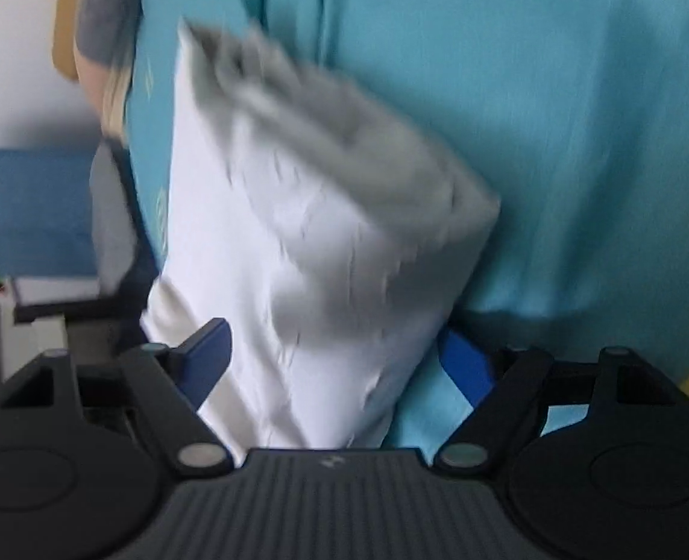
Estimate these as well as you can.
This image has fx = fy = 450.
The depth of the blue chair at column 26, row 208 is 110.8 cm.
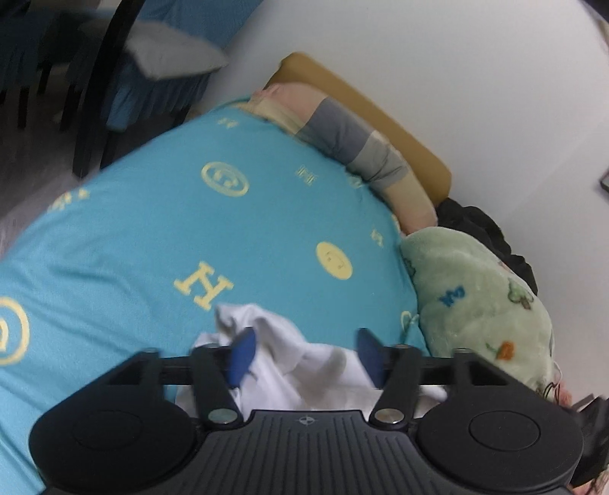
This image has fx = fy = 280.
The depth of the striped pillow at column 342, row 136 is 67.9 cm.
